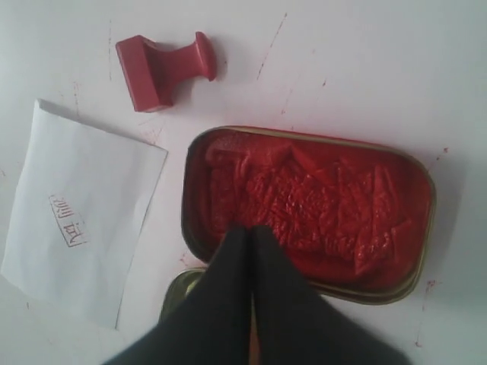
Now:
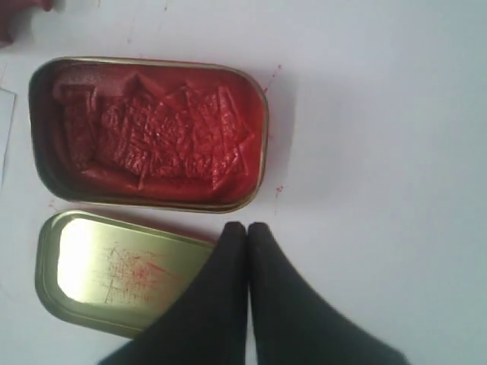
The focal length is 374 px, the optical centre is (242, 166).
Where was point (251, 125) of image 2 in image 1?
[409, 211]
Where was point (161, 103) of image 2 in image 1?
[308, 176]
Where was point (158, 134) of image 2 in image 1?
[301, 205]
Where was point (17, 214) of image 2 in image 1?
[149, 263]
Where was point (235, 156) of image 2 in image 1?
[385, 241]
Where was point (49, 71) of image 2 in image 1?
[208, 137]
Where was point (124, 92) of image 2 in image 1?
[273, 162]
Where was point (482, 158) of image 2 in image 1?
out of view
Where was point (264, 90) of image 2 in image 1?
[424, 172]
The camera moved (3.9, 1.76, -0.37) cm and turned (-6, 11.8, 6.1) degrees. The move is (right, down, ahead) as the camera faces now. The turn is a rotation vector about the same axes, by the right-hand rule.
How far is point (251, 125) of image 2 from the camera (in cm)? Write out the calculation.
Match in image 1: (409, 211)
Lens distortion: small
With the camera's turn undone = (409, 211) rotated by (6, -11.8, -6.1) degrees = (324, 157)
Disparity in x = 324 - 251 = 73 px
Pixels from centre = 324 - 242 = 82 px
Depth = (focal length * move right - pixels from centre * move ahead) / disparity = (374 * 3.9 - 82 * (-0.37)) / 73 = (1458.6 - (-30.34)) / 73 = 1488.94 / 73 = 20.4 cm
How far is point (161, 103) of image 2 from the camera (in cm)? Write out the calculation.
Match in image 1: (308, 176)
Lens distortion: small
With the camera's turn undone = (308, 176) rotated by (6, -11.8, -6.1) degrees = (229, 134)
Disparity in x = 229 - 161 = 68 px
Pixels from centre = 229 - 242 = -13 px
Depth = (focal length * move right - pixels from centre * move ahead) / disparity = (374 * 3.9 - (-13) * (-0.37)) / 68 = (1458.6 - 4.81) / 68 = 1453.79 / 68 = 21.4 cm
